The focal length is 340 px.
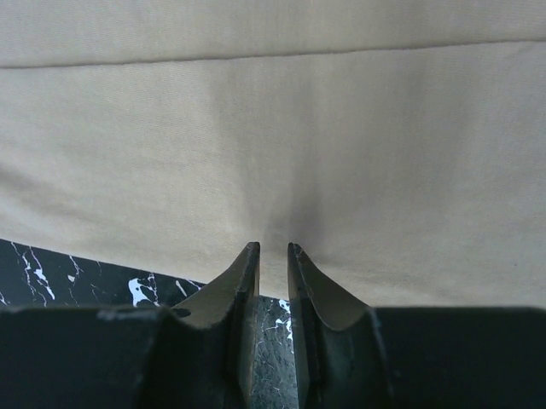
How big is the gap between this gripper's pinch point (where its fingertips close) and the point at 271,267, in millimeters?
17

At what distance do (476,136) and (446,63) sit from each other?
2.7cm

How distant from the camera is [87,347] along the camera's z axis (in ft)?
0.10

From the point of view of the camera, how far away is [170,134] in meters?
0.15

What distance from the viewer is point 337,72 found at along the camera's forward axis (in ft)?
0.39

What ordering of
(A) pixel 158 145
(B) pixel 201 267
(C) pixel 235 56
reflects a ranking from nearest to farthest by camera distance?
(C) pixel 235 56, (A) pixel 158 145, (B) pixel 201 267

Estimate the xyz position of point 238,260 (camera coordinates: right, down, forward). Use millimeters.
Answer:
(-14, 19, 122)

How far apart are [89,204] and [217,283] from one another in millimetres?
128

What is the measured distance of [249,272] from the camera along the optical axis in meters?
0.12

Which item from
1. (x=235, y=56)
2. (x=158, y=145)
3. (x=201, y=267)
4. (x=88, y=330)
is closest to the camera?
(x=88, y=330)

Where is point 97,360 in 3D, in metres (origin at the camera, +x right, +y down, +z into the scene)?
(-0.017, 0.014, 0.031)

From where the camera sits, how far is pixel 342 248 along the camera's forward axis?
148 mm

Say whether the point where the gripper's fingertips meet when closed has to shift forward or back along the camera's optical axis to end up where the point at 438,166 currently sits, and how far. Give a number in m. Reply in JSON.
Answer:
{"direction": "back", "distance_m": 0.028}

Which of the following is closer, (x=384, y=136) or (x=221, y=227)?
(x=384, y=136)

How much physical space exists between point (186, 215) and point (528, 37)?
15.0 cm

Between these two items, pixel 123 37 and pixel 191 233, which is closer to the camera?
pixel 123 37

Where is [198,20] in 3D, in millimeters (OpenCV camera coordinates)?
(-30, -73, 129)

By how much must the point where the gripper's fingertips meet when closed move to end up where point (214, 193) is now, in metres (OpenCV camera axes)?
(-0.027, -0.026, 0.008)

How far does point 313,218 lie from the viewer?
14.6 centimetres

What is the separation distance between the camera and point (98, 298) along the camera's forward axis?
22.8 cm

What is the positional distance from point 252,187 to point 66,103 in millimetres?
105

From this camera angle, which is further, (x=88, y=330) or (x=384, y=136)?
(x=384, y=136)

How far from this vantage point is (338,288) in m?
0.09

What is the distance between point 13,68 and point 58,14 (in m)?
0.04

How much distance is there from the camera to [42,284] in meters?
0.24

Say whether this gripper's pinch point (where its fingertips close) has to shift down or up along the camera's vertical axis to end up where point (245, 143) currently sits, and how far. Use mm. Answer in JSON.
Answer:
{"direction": "up", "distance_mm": 47}
